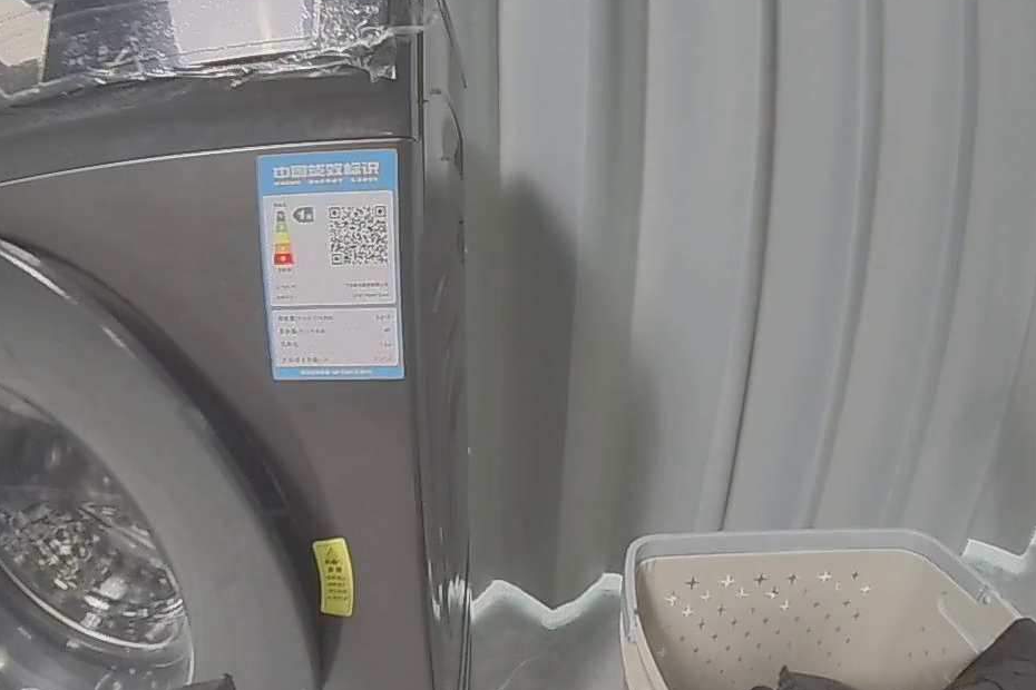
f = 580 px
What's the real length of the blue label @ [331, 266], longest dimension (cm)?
10.7cm
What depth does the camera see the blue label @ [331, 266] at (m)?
0.262m
